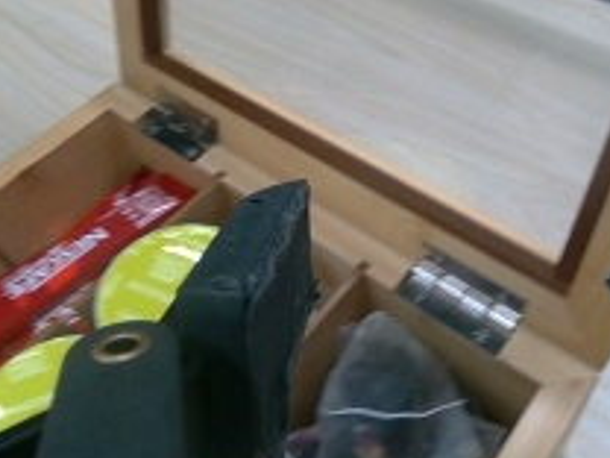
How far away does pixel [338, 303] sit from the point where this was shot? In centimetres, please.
20.7 cm
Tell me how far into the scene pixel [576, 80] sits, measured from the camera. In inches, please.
6.2 in
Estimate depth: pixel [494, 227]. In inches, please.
7.5 in
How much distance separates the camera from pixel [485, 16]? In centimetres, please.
17.0 cm
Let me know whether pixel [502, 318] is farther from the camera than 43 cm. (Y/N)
N
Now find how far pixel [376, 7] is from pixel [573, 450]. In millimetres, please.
178 mm
